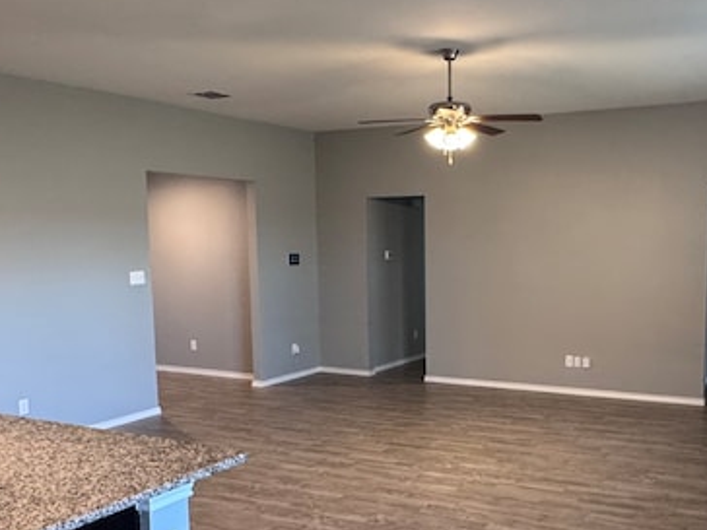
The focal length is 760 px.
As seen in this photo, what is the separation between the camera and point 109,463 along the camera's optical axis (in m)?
2.51

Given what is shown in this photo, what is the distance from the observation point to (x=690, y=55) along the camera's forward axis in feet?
16.0

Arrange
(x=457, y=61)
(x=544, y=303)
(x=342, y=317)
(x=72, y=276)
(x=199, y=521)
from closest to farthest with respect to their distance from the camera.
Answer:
(x=199, y=521) → (x=457, y=61) → (x=72, y=276) → (x=544, y=303) → (x=342, y=317)

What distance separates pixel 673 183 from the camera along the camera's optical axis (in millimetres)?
6787

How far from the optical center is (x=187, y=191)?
8936 millimetres

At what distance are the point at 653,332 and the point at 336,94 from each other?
362 centimetres

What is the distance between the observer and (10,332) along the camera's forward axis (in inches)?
228

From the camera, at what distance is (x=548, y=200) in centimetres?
742

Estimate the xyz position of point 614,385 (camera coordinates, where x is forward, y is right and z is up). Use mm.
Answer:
(7159, 2554, -1173)

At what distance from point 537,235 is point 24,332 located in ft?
15.1

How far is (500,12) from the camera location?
159 inches

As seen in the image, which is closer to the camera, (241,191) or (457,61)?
(457,61)

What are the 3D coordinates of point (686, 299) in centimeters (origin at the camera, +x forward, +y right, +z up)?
(676, 308, -32)

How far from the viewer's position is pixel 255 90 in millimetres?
6261

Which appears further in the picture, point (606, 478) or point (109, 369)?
point (109, 369)

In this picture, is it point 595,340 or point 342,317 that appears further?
point 342,317

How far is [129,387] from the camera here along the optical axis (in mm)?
6687

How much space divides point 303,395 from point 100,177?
2.81 meters

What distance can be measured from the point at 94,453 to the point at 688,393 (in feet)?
19.0

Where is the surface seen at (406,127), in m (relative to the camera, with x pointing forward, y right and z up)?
(7.91, 0.56, 1.40)

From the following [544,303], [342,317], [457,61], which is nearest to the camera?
[457,61]

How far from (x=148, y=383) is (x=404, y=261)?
3.65m

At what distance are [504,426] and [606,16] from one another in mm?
3466
